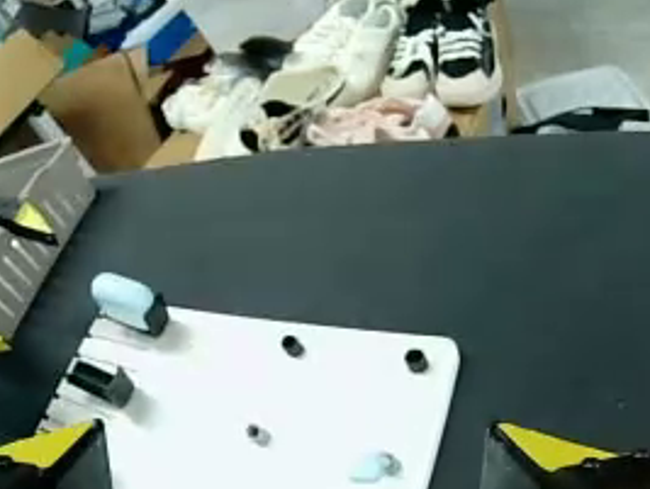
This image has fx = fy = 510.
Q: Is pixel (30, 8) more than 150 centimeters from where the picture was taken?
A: Yes
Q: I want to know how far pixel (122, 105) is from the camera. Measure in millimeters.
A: Depth: 1560 millimeters.
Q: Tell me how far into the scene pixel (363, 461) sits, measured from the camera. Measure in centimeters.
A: It's 24.6 centimeters away.
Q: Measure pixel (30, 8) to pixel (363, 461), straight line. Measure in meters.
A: It comes to 4.753 meters.
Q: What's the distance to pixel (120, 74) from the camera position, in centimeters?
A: I'd estimate 151.1 centimeters.
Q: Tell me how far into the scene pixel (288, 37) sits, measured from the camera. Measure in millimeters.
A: Its depth is about 1231 millimeters.
